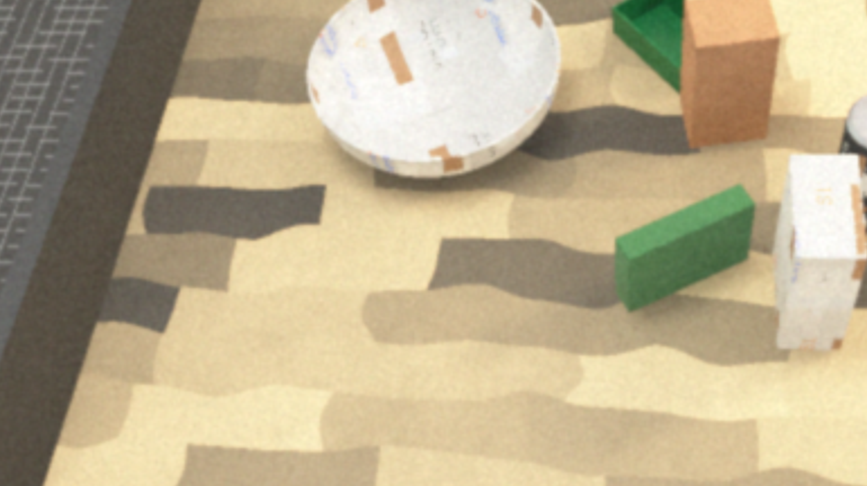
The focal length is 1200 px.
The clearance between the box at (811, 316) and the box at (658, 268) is 2.2 centimeters.
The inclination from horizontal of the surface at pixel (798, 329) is 90 degrees.
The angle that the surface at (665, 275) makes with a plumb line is 0 degrees.
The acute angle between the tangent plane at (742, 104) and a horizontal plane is 90 degrees.
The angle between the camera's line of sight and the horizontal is 54 degrees.
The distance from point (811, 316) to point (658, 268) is 13.4 centimeters.
